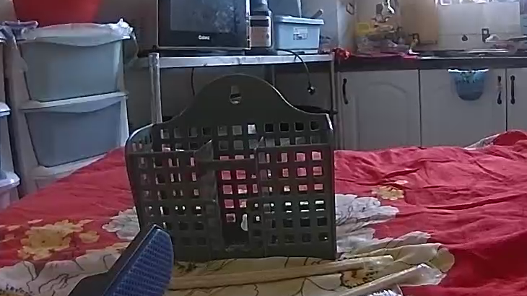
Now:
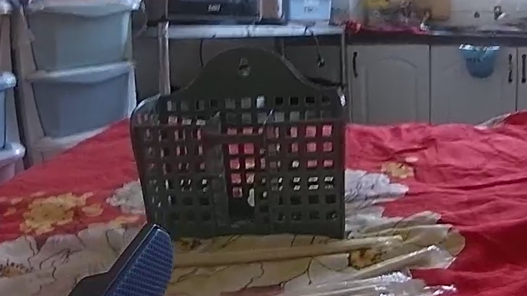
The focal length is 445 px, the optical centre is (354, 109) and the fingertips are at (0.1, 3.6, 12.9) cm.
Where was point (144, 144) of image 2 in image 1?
[139, 171]
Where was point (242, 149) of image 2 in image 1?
[235, 175]
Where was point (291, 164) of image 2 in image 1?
[282, 188]
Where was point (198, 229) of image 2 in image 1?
[194, 254]
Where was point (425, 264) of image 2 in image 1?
[416, 282]
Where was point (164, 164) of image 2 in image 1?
[159, 191]
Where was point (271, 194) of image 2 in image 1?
[263, 218]
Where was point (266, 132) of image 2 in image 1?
[257, 158]
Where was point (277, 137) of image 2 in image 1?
[268, 163]
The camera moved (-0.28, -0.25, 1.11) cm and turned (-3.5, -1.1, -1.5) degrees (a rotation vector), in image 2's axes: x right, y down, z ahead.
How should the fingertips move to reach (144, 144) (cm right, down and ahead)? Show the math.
Match in image 1: (139, 171)
Lens distortion: too large to triangulate
Depth by eye: about 33.4 cm
Right of the camera: about -17.1 cm
Down from the camera: about 2.8 cm
From the fingertips = (right, down, depth) - fingertips = (-17.1, 2.8, 33.4) - (0.1, 3.6, 12.9) = (-17.2, -0.8, 20.5) cm
Between the fingers? no
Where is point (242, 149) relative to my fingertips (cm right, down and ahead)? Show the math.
Match in image 1: (235, 175)
Lens distortion: small
Without the rotation = (235, 175) rotated by (3.5, 1.1, 1.5) degrees = (244, 144)
Parallax in y = 144 - 149 = -5 px, too small to triangulate
Depth by eye: about 34.3 cm
Right of the camera: about -8.8 cm
Down from the camera: about 3.2 cm
From the fingertips = (right, down, depth) - fingertips = (-8.8, 3.2, 34.3) - (0.1, 3.6, 12.9) = (-8.9, -0.4, 21.4) cm
Between the fingers? no
